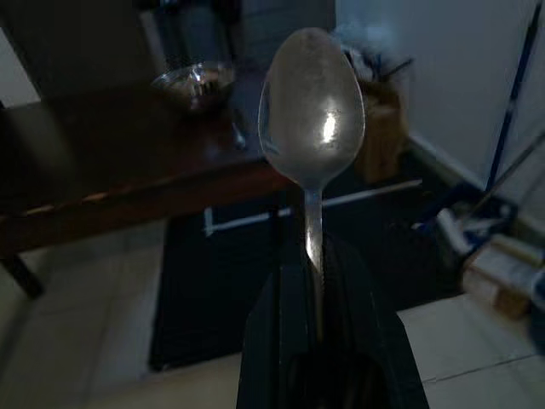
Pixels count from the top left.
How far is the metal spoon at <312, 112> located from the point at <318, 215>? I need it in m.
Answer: About 0.035 metres.
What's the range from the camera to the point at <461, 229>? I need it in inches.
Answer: About 45.2 inches.
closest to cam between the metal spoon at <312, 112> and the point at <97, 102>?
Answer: The metal spoon at <312, 112>.
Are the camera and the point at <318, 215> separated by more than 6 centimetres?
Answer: Yes.
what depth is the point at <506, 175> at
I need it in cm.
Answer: About 95.0 centimetres.
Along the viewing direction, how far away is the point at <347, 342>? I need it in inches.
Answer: About 2.7 inches.
